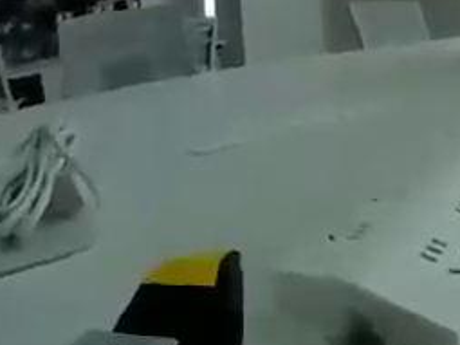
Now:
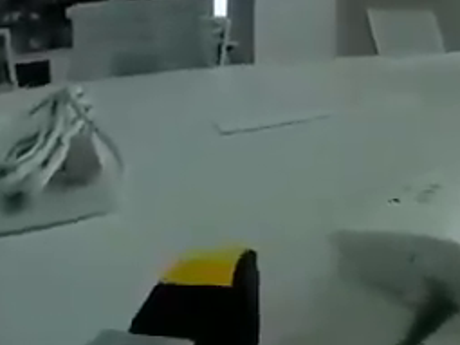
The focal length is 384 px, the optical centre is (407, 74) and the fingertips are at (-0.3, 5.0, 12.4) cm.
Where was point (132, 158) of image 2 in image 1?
[112, 187]
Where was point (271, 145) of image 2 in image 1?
[237, 166]
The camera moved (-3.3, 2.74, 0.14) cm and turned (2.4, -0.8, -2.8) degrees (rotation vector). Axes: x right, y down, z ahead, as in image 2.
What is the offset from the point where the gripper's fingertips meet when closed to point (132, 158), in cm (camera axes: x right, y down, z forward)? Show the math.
Same point in image 1: (112, 187)
Lens distortion: too large to triangulate
Depth by eye ~ 24.2 cm
Right of the camera ~ -21.8 cm
Down from the camera ~ 6.6 cm
Offset = (right, down, depth) - fingertips = (-21.8, 6.6, 24.2) - (-0.3, 5.0, 12.4) = (-21.5, 1.6, 11.8) cm
Would closing now pinch that exact spot? no
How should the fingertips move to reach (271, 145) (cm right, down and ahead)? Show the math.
Same point in image 1: (237, 166)
Lens distortion: too large to triangulate
Depth by eye ~ 30.5 cm
Right of the camera ~ -11.4 cm
Down from the camera ~ 6.0 cm
Offset = (right, down, depth) - fingertips = (-11.4, 6.0, 30.5) - (-0.3, 5.0, 12.4) = (-11.1, 1.0, 18.1) cm
Would closing now pinch that exact spot? no
